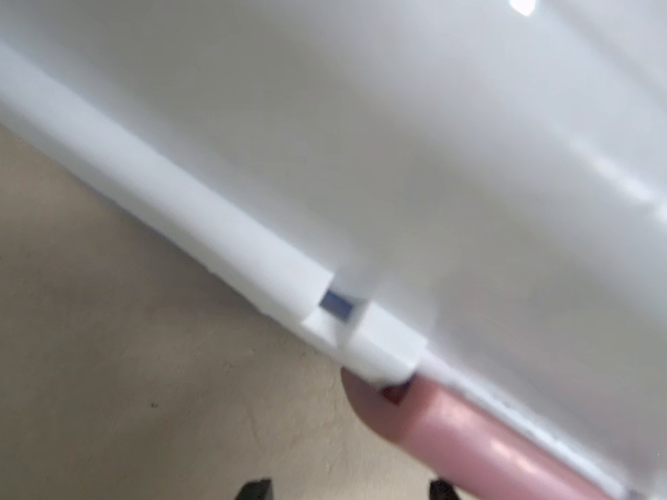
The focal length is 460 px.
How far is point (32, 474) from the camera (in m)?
0.124
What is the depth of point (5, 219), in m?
0.133
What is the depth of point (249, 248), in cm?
6.8
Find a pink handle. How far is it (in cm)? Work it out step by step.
Pixel: (416, 415)
Opposite edges: (475, 494), (515, 432)
Size in the image = √((515 - 475)² + (494 - 432)²) = 74 px
Real size ≈ 1.1 cm
Depth = focal length · real size / size in the image = 460 · 1.1 / 74 = 6.8 cm
